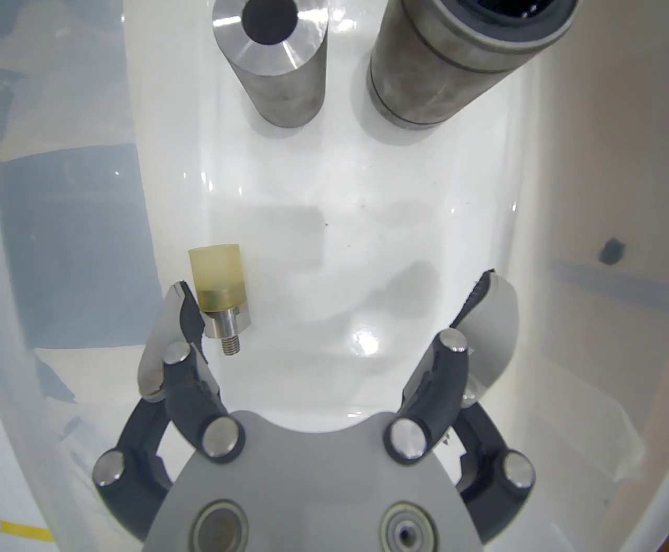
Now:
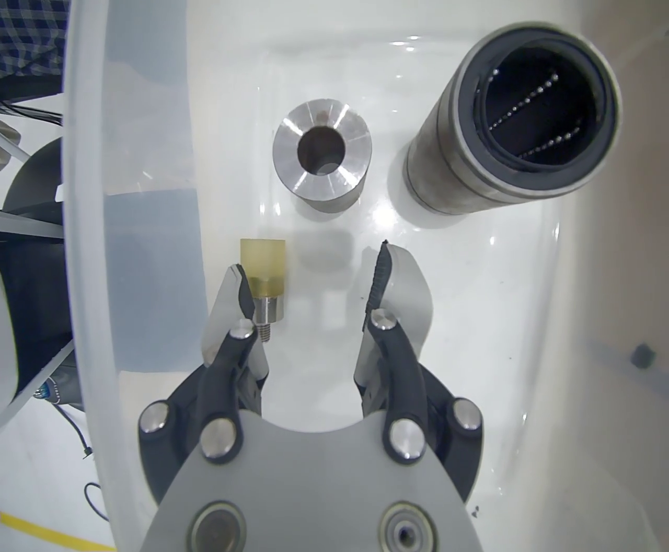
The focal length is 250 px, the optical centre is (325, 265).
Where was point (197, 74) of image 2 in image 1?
out of view
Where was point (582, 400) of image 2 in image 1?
[544, 318]
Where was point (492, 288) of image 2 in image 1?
[458, 210]
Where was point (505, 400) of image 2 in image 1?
hidden
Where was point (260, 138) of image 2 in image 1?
[202, 39]
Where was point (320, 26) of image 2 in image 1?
out of view
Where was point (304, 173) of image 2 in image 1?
[249, 43]
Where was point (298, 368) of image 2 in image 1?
[259, 305]
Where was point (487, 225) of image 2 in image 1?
[454, 143]
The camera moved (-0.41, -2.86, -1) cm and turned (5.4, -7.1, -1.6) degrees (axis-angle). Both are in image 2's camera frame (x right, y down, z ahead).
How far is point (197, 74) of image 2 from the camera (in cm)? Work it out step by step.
Same point in image 1: out of view, so can't triangulate
Estimated depth ~ 14.2 cm
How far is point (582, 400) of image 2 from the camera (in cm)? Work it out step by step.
Same point in image 1: (544, 318)
Lens distortion: too large to triangulate
Estimated depth ~ 11.9 cm
